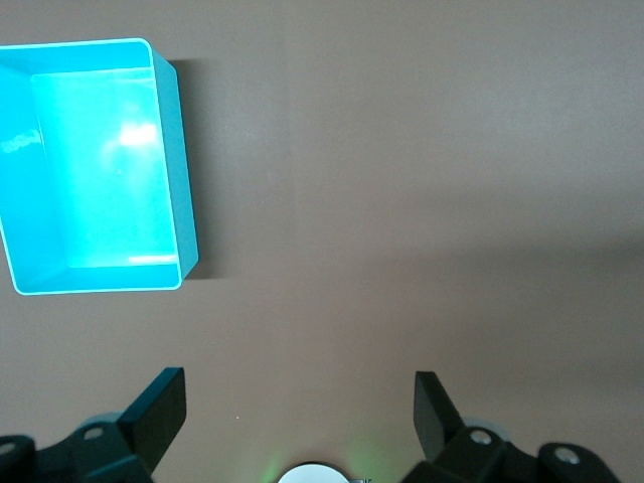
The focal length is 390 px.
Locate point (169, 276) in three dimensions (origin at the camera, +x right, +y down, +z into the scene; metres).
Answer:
(-0.231, 0.045, 0.579)

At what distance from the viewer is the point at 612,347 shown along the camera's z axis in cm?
65.0

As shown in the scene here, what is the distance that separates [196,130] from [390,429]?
59.9cm

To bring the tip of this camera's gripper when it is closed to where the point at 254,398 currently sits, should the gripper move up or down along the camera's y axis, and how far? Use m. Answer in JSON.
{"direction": "down", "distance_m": 0.207}

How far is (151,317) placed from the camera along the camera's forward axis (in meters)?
0.653

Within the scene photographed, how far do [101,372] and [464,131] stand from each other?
72.4cm

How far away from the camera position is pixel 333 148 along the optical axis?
58.6 cm

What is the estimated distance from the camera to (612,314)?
63.7 cm

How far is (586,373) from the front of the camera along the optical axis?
662mm

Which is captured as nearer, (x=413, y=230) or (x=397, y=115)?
(x=397, y=115)

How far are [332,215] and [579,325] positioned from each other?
44.9cm

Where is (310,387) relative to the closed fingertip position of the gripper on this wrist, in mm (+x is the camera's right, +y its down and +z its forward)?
(-15, 185, 513)

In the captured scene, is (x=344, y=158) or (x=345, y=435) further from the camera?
(x=345, y=435)

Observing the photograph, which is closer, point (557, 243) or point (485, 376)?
point (557, 243)

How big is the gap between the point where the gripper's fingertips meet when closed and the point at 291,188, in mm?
463

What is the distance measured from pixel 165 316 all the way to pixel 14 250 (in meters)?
0.231

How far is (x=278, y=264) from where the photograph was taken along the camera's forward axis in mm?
628

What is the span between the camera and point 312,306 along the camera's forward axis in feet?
2.110

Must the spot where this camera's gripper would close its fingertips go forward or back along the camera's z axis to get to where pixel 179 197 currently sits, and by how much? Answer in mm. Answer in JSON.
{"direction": "forward", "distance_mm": 393}

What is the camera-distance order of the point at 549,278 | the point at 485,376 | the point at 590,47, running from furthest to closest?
1. the point at 485,376
2. the point at 549,278
3. the point at 590,47

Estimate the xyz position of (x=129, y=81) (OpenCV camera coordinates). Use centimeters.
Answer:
(-28.9, -24.3, 57.0)

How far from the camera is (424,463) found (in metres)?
0.089

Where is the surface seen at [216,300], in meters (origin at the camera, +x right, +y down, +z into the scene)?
(-0.179, 0.090, 0.644)

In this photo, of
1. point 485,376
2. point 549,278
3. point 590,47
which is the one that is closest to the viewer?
point 590,47

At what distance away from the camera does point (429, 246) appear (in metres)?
0.617

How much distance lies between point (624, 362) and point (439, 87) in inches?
21.91

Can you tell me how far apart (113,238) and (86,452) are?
1.976ft
